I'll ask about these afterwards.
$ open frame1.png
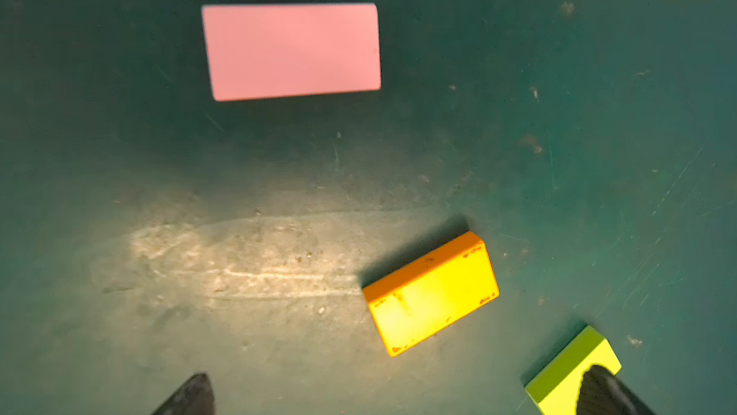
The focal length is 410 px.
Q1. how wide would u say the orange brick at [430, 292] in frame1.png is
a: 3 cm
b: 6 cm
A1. a

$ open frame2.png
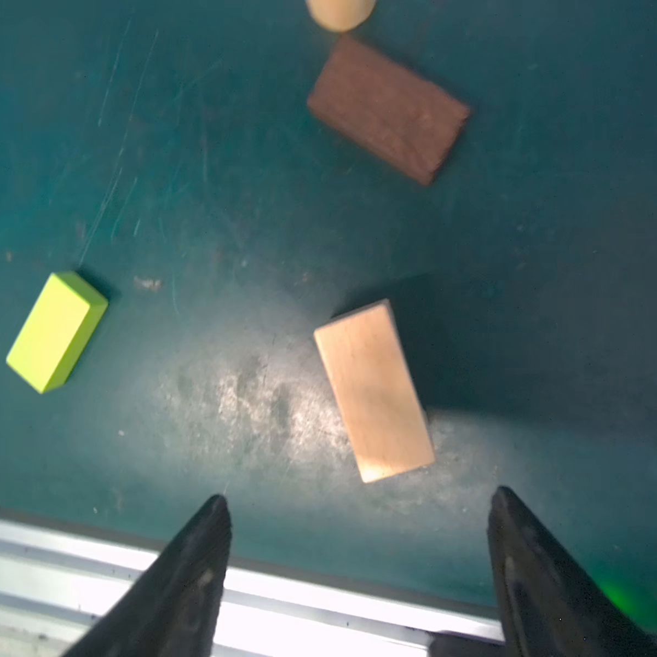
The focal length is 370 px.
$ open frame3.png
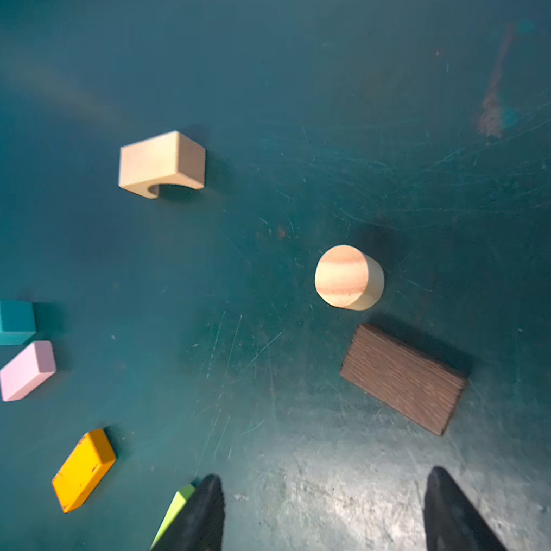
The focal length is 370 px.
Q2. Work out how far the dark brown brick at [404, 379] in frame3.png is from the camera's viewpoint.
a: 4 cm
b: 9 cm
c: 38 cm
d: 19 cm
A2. d

